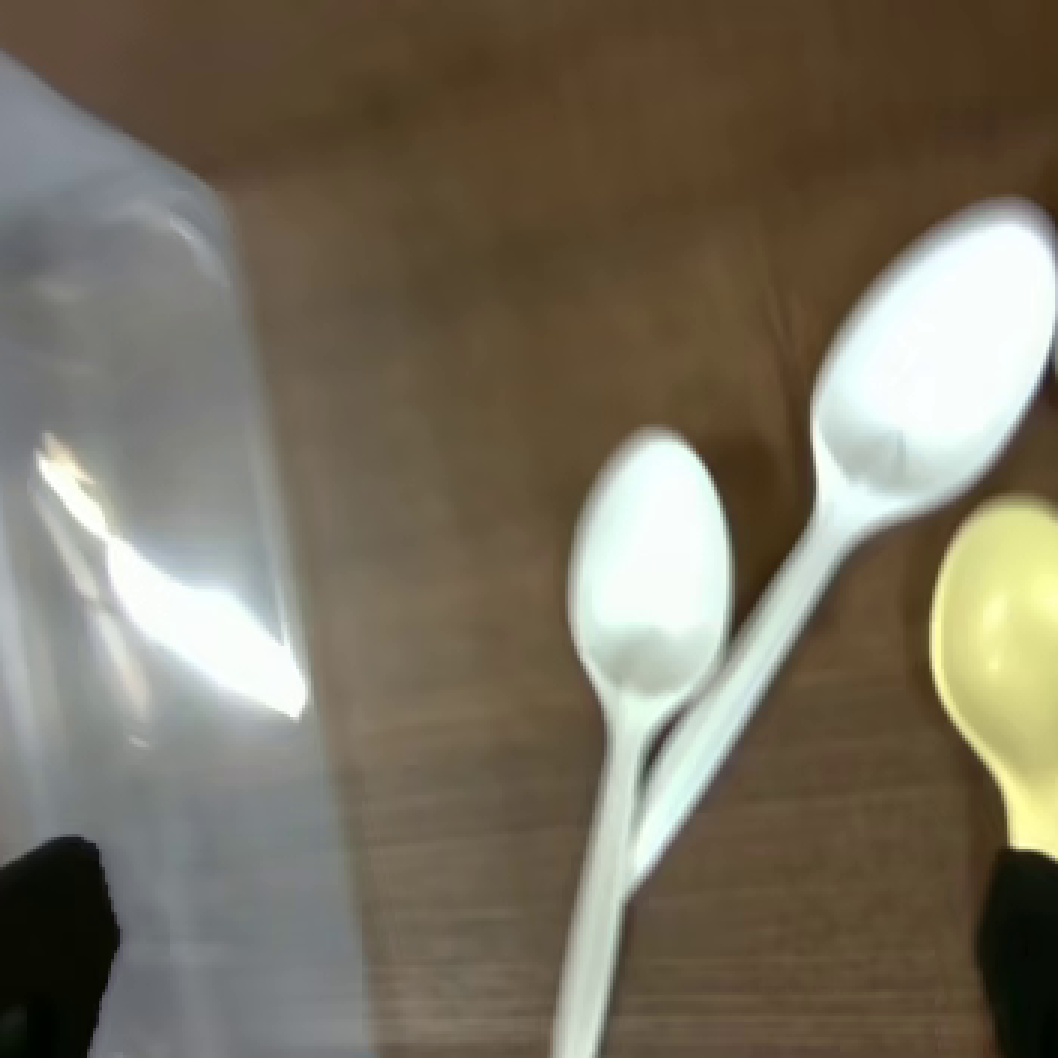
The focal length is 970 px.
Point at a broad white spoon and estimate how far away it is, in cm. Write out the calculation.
Pixel: (942, 348)
Opposite edges: (640, 810), (1038, 213)
Apparent size = √((1038 − 640)² + (810 − 213)²) = 718 px
Physical size ≈ 14.6 cm
Depth = focal length × physical size ÷ apparent size = 970 × 14.6 ÷ 718 = 19.7 cm
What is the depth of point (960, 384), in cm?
18.7
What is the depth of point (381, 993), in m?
0.243
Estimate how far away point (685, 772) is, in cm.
21.6
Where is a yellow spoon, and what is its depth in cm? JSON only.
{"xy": [1020, 608], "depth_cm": 18.5}
